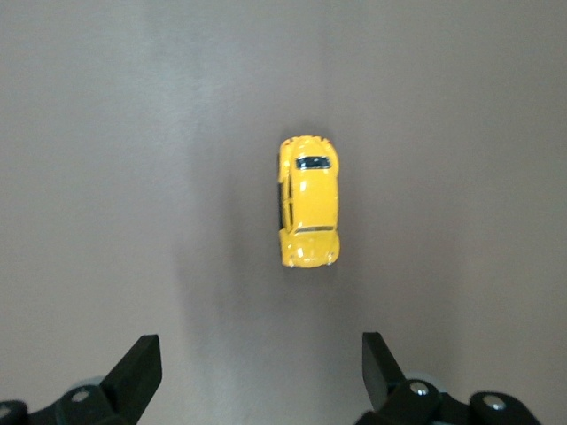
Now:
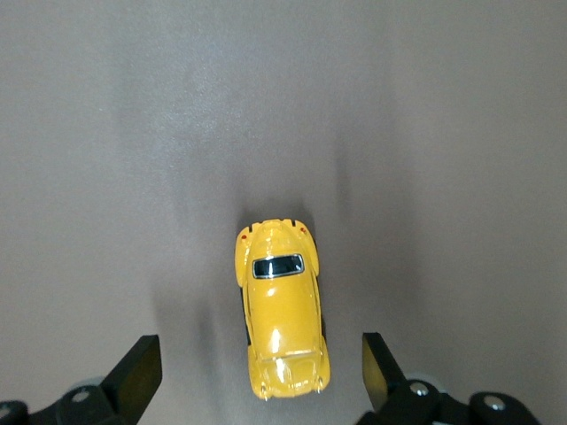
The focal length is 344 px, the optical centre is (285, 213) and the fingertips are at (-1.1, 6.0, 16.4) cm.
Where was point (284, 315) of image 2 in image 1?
[314, 197]
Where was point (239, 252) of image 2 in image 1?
[283, 155]
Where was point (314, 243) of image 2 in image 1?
[336, 154]
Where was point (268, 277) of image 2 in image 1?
[305, 168]
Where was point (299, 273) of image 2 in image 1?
[326, 168]
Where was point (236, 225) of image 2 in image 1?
[279, 139]
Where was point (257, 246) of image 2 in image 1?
[297, 149]
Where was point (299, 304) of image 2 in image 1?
[325, 190]
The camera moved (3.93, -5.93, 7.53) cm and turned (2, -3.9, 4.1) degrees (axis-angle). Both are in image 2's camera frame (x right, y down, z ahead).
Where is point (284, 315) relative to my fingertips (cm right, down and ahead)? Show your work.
Match in image 1: (314, 197)
Lens distortion: small
Without the rotation = (314, 197) rotated by (-2, 3.9, -4.1) degrees = (337, 206)
Shift in y = 206 − 315 = -109 px
Pixels from centre = 206 − 213 = -7 px
Depth = (focal length × move down − pixels from centre × move ahead) ÷ shift = (344 × (-5.93) − (-7) × 7.53) ÷ (-109) = (-2039.92 − (-52.71)) ÷ (-109) = -1987.21 ÷ (-109) = 18.2 cm
Right of the camera = (x − centre x) × depth ÷ focal length = (284 − 285) × 18.2 ÷ 344 = -0.1 cm
Down from the camera = (y − centre y) × depth ÷ focal length = (315 − 213) × 18.2 ÷ 344 = 5.4 cm
Offset = (right, down, depth) − fingertips = (-0.1, 5.4, 18.2) − (-1.1, 6.0, 16.4) = (1.0, -0.6, 1.8) cm
Between the fingers? no
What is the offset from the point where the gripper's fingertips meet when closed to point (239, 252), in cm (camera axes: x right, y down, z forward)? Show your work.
Match in image 1: (283, 155)
Lens distortion: small
Without the rotation = (283, 155) rotated by (-2, 3.9, -4.1) degrees = (303, 167)
Shift in y = 167 − 252 = -85 px
Pixels from centre = 167 − 213 = -46 px
Depth = (focal length × move down − pixels from centre × move ahead) ÷ shift = (344 × (-5.93) − (-46) × 7.53) ÷ (-85) = (-2039.92 − (-346.38)) ÷ (-85) = -1693.54 ÷ (-85) = 19.9 cm
Right of the camera = (x − centre x) × depth ÷ focal length = (239 − 285) × 19.9 ÷ 344 = -2.7 cm
Down from the camera = (y − centre y) × depth ÷ focal length = (252 − 213) × 19.9 ÷ 344 = 2.3 cm
Offset = (right, down, depth) − fingertips = (-2.7, 2.3, 19.9) − (-1.1, 6.0, 16.4) = (-1.6, -3.7, 3.5) cm
Between the fingers? no
